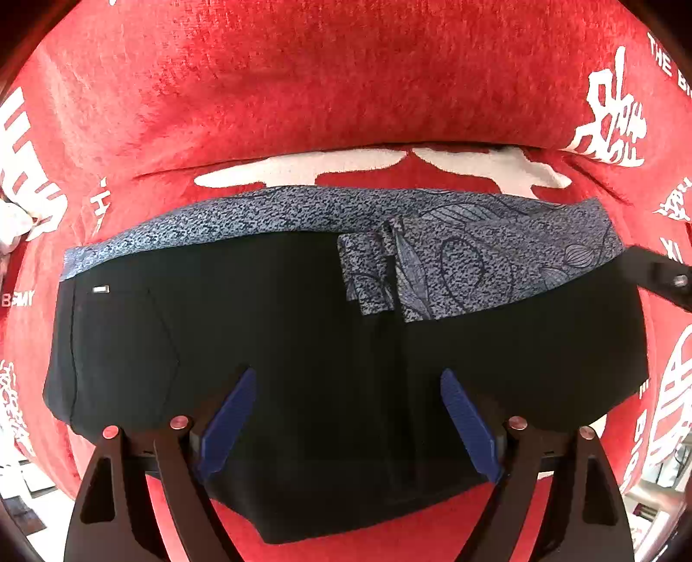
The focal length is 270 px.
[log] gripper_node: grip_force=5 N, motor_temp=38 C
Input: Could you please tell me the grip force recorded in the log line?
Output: The recorded grip force is 5 N.
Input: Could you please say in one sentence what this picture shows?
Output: A partly folded black garment with a grey-blue patterned waistband lies on a red cloth with white prints, with dark gripper parts with blue pads at the bottom of the view.
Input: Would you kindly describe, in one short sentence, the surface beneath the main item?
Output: It is a red cloth with white printed designs and lettering.
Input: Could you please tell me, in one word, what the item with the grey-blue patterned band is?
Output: Pants
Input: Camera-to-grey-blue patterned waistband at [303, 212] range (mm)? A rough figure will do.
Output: 148
